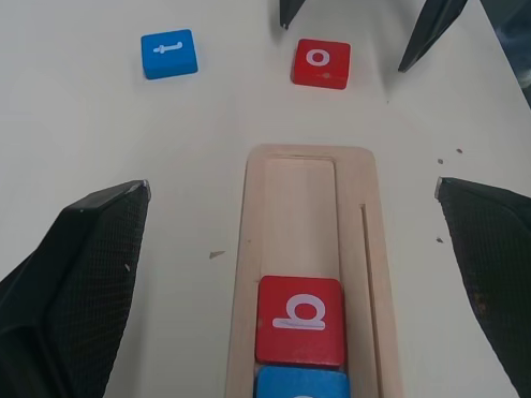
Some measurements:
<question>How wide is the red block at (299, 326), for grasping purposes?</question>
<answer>Roughly 1.2 in</answer>
